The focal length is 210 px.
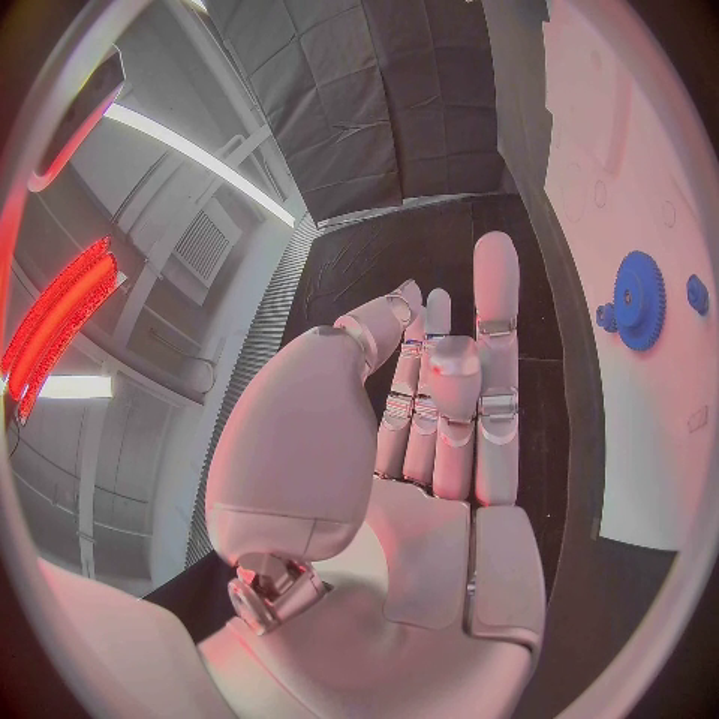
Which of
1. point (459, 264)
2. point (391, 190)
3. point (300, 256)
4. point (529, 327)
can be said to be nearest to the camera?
point (529, 327)

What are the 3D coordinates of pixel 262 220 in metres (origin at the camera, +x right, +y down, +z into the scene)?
(-1.074, -1.203, 1.821)

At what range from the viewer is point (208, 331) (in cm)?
148.0

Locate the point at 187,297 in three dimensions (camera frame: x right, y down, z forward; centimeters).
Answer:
(-145.1, -42.4, 127.8)

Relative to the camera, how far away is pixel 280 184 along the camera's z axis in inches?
73.91

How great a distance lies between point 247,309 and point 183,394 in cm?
80.8

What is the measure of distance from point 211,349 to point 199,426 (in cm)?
51.7

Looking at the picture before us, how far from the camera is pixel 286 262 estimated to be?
4.617 feet

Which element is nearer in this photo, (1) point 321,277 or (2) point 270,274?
(1) point 321,277

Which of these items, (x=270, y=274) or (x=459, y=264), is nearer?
(x=459, y=264)

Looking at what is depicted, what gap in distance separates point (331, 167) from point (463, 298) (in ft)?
2.903

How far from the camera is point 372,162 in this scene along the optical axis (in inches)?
34.25

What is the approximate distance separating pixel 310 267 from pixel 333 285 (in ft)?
0.930

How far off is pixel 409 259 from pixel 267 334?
92.9 centimetres

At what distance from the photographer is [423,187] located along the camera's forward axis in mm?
970

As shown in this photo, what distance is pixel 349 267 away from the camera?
3.518 feet

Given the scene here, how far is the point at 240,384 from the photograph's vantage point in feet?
3.920

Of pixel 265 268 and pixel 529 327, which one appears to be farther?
pixel 265 268

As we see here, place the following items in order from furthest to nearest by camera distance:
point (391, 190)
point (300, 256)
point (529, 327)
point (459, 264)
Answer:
1. point (300, 256)
2. point (391, 190)
3. point (459, 264)
4. point (529, 327)

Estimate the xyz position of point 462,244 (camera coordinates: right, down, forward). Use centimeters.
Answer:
(45.7, -43.1, 81.6)

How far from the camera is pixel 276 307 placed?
1267 millimetres

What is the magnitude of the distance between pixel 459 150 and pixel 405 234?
47.1 centimetres

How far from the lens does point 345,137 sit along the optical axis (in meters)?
0.768
